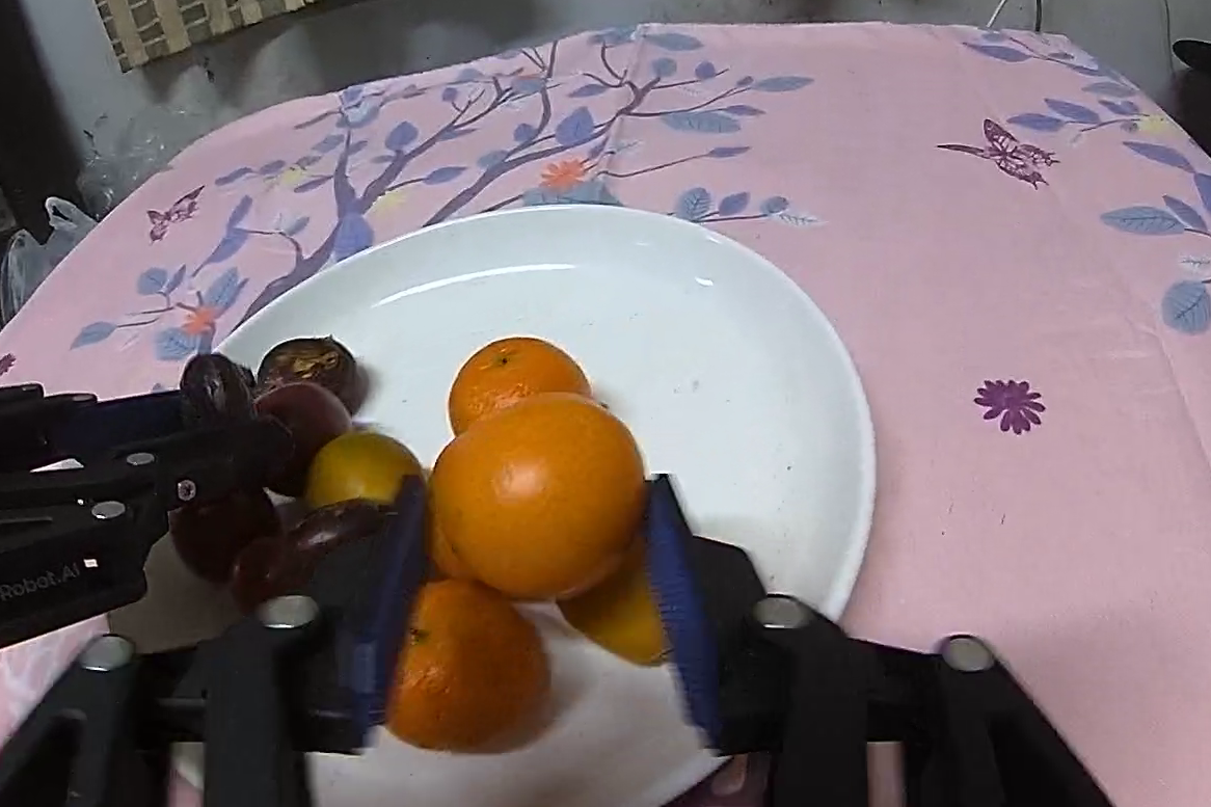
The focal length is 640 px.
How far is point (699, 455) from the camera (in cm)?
19.7
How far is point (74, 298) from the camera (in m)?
0.416
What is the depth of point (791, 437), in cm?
18.0
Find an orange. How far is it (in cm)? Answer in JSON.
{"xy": [536, 496], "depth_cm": 10.1}
